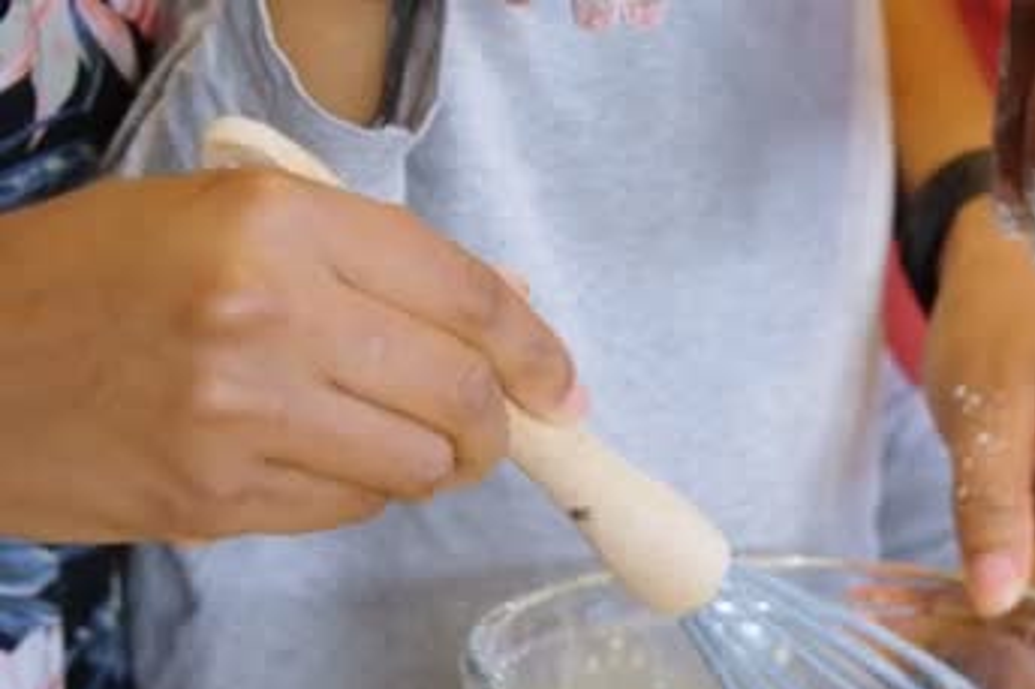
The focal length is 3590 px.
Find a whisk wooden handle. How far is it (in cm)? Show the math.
Position in the image: (546, 449)
Endpoints: (221, 118), (708, 600)
Size in the image = √((708 − 221)² + (600 − 118)²) = 685 px
Actual size ≈ 16.5 cm
Distance = focal length × actual size ÷ size in the image = 3590 × 16.5 ÷ 685 = 86.5 cm
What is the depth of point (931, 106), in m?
1.117
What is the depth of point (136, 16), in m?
0.967
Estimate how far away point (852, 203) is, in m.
1.074
